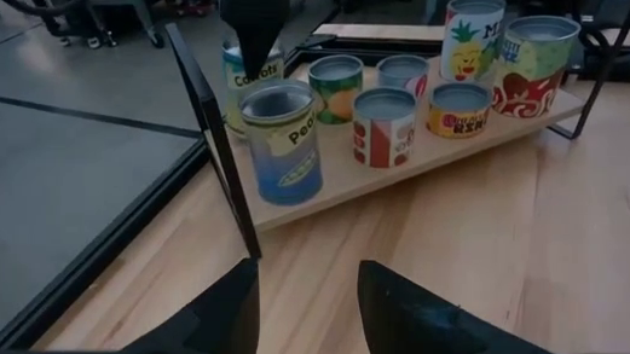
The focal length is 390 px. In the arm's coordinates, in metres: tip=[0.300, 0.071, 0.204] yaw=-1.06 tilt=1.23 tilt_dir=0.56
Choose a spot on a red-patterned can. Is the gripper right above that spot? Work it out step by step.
Red-patterned can: pixel (532, 63)
Where the gripper would land: below the image
Gap right in the image ≈ 0.229 m
Gap up in the image ≈ 0.318 m
Image right, in the arm's axes = (cos(yaw), sin(yaw)) = (cos(-1.06), sin(-1.06)) = (0.489, -0.872)
Image up, in the arm's axes = (-sin(yaw), cos(yaw)) = (0.872, 0.489)
Move = gap right * image right + gap up * image up = 0.229 * (0.489, -0.872) + 0.318 * (0.872, 0.489) = (0.389, -0.044) m
New position = tip + move = (0.300, 0.071) + (0.389, -0.044) = (0.689, 0.027) m
Distance to move = sqrt(0.389^2 + (-0.044)^2) = 0.391 m
Lined up (within 0.02 m)? 0.391 >= 0.02, so no
